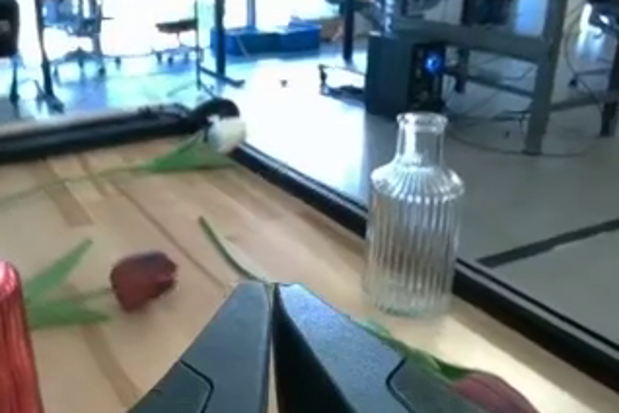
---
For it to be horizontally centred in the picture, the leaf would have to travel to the right.
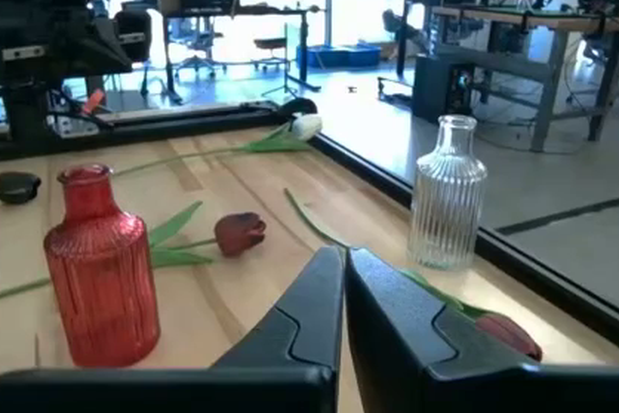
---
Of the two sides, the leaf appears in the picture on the left.
